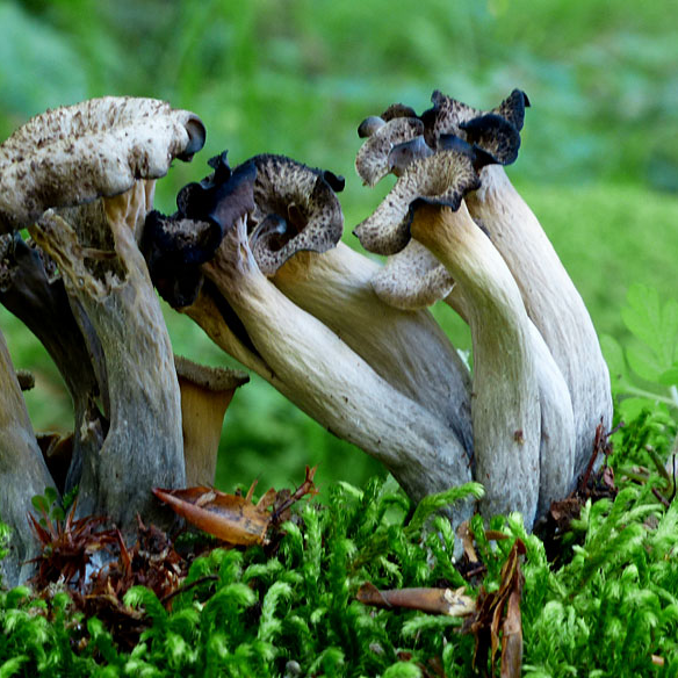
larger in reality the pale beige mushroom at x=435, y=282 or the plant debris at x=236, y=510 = pale beige mushroom
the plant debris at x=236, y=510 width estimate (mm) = 9
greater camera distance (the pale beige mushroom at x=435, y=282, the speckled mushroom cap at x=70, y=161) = pale beige mushroom
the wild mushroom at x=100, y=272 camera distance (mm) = 213
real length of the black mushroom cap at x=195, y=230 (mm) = 26
